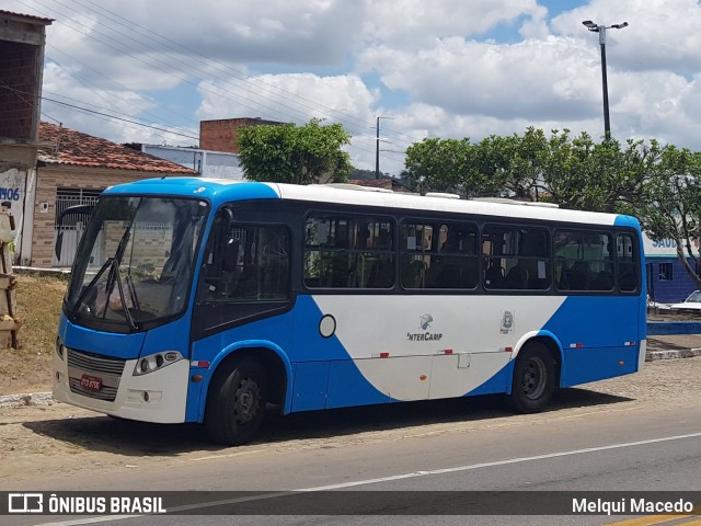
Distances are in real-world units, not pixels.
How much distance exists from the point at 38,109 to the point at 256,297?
54.0 ft

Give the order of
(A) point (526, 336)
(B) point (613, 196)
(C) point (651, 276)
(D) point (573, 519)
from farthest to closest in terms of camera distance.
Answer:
1. (C) point (651, 276)
2. (B) point (613, 196)
3. (A) point (526, 336)
4. (D) point (573, 519)

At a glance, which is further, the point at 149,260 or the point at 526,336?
the point at 526,336

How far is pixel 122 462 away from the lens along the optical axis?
1025cm

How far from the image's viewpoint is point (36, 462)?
10008 mm

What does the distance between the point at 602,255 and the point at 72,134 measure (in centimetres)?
2400

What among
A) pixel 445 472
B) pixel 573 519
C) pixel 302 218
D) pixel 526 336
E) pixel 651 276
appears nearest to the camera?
pixel 573 519

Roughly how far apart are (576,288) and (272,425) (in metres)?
5.36

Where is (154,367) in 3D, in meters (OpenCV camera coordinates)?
(-2.07, 1.11, 10.52)

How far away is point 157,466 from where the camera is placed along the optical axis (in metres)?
10.1

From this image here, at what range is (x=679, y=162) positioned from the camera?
25.3 metres

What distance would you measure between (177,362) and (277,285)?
1603 millimetres

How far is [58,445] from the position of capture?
10.9 m

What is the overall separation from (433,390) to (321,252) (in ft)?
8.76

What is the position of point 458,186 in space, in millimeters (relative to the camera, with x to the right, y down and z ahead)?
(3160, -2229, 29094)

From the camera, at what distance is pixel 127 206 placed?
37.6ft

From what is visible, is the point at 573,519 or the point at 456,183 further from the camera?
the point at 456,183

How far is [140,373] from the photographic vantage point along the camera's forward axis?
1052cm

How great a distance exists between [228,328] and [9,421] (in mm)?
3269

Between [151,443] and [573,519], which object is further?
[151,443]

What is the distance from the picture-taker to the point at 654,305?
132 ft

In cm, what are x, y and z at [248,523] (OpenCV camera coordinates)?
(-79, 200, 762)

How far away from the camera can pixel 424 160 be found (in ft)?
99.6
